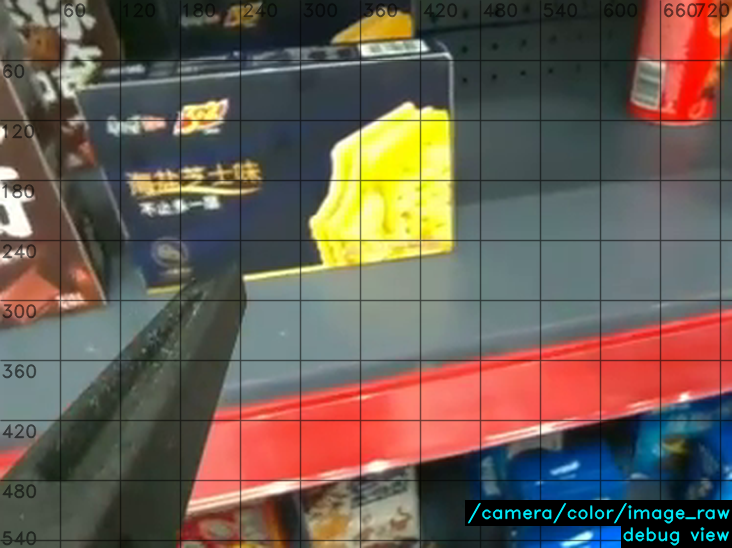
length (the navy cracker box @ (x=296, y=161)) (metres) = 0.159
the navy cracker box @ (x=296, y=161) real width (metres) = 0.106
